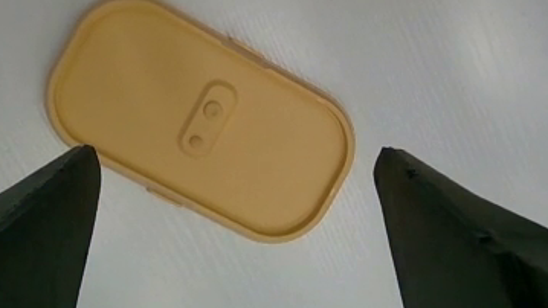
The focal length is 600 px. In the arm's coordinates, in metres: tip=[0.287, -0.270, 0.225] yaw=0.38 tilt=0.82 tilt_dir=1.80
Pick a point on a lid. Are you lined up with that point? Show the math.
Lid: pixel (177, 105)
Going straight down, the gripper lands at: (191, 99)
Gap right in the picture ≈ -0.008 m
Gap up in the picture ≈ -0.003 m
Picture right, in the arm's axes = (cos(yaw), sin(yaw)) = (cos(0.38), sin(0.38)) = (0.929, 0.371)
Picture up, in the arm's axes = (-sin(yaw), cos(yaw)) = (-0.371, 0.929)
Move = gap right × picture right + gap up × picture up = -0.008 × (0.929, 0.371) + (-0.003) × (-0.371, 0.929) = (-0.006, -0.006) m
New position = tip + move = (0.287, -0.270) + (-0.006, -0.006) = (0.281, -0.276) m
Distance to move = √((-0.006)² + (-0.006)²) = 0.008 m
Lined up (within 0.02 m)? 0.008 < 0.02, so yes
